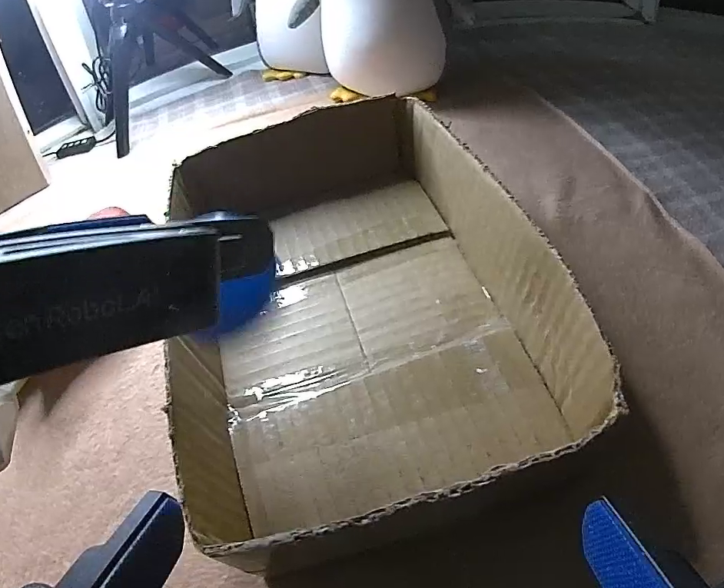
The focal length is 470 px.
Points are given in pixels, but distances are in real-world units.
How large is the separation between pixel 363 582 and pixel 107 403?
18.7cm

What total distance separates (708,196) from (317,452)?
1.186ft

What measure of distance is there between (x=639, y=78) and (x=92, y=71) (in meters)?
0.669

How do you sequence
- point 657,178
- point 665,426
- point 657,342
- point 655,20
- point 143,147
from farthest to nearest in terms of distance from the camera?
point 655,20
point 143,147
point 657,178
point 657,342
point 665,426

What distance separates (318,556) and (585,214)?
0.894 ft

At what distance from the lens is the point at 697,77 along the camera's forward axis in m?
0.477

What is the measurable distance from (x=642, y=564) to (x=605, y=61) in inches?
24.01

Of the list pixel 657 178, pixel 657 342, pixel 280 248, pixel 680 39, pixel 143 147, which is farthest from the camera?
pixel 680 39

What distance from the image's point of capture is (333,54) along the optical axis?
1.343 ft

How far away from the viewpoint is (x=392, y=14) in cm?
36.1

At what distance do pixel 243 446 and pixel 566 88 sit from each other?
1.518 feet

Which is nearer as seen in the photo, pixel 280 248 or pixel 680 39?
pixel 280 248

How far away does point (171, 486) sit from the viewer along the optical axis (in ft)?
0.710

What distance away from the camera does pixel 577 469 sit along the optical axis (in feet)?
0.632

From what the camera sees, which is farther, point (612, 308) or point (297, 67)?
point (297, 67)

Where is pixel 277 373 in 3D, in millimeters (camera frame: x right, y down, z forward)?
(-45, 41, 247)

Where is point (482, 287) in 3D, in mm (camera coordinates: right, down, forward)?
(68, -5, 266)

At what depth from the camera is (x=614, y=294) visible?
0.837ft

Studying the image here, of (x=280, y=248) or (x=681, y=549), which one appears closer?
(x=681, y=549)

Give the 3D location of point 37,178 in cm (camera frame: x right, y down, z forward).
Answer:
(-39.4, -15.5, 47.0)

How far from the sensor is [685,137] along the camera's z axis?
372 millimetres

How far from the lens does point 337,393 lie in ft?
0.759

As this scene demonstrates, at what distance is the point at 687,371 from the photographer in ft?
0.706
